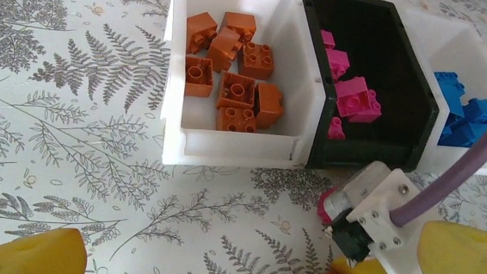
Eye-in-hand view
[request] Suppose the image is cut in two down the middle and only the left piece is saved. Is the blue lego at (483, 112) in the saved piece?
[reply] no
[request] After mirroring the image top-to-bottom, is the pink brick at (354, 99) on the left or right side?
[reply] right
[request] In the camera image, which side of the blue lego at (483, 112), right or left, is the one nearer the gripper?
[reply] left
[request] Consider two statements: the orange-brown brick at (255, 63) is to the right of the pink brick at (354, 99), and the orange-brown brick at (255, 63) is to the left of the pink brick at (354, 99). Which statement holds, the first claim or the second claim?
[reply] the second claim
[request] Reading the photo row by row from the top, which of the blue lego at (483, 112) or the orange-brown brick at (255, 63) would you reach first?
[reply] the orange-brown brick
